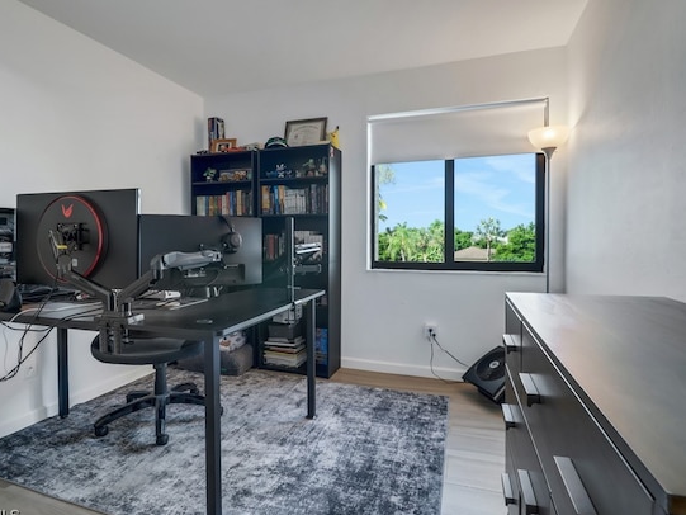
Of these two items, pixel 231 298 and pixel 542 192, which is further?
pixel 542 192

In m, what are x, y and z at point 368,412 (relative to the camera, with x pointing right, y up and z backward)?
(0.16, -1.02, -2.37)

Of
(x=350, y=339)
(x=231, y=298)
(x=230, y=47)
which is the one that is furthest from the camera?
(x=350, y=339)

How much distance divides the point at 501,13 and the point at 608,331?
89.9 inches

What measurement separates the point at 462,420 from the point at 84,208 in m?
2.32

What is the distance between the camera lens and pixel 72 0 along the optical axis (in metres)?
2.17

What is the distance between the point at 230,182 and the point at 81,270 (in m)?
2.08

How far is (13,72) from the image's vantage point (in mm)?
2139

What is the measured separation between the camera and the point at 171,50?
273cm

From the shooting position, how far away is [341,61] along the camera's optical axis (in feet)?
9.54

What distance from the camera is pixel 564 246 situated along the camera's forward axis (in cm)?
268

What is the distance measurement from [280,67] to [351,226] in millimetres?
1442

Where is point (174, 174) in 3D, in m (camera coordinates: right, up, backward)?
(-1.56, 0.77, -3.34)

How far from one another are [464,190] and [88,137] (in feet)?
9.38

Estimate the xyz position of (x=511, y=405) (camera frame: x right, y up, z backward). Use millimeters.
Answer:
(558, -491, -1206)

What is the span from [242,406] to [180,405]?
435mm

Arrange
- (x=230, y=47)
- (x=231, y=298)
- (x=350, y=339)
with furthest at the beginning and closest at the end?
1. (x=350, y=339)
2. (x=230, y=47)
3. (x=231, y=298)

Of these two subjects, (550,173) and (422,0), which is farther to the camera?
(550,173)

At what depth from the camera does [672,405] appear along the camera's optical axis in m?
0.47

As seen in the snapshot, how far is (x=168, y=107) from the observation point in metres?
3.25

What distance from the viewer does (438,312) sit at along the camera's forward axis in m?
3.00

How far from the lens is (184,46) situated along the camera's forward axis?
268 centimetres
